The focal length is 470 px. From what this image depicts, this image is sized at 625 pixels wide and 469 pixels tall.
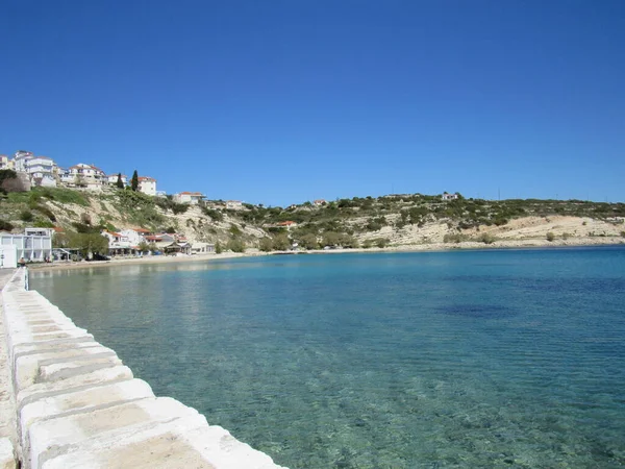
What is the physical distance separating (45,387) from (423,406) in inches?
255

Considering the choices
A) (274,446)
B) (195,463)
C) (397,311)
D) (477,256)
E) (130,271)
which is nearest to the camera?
(195,463)

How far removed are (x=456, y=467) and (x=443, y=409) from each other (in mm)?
2187

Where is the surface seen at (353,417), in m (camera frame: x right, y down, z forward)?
(0.75, 3.35, 8.55)

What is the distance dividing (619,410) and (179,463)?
27.7 ft

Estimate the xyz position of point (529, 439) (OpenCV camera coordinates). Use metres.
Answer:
(3.52, 3.32, 7.56)

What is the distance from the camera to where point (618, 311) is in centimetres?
1994

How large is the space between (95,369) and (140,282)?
114 ft

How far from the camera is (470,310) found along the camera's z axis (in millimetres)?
21422

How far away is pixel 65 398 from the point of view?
5758mm

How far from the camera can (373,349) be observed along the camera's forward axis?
1380cm

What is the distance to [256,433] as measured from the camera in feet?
26.1

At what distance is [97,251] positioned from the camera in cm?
7481

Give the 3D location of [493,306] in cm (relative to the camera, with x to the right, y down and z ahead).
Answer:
(868, 348, 2238)

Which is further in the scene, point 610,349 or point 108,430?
point 610,349

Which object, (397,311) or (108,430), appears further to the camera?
(397,311)

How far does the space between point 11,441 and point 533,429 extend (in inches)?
307

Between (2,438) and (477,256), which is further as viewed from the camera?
(477,256)

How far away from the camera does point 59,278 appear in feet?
149

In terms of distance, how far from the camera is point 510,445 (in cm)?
735

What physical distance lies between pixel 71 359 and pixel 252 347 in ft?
22.9

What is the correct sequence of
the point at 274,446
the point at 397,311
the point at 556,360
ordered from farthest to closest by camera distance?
the point at 397,311 → the point at 556,360 → the point at 274,446

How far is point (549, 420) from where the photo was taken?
27.2ft
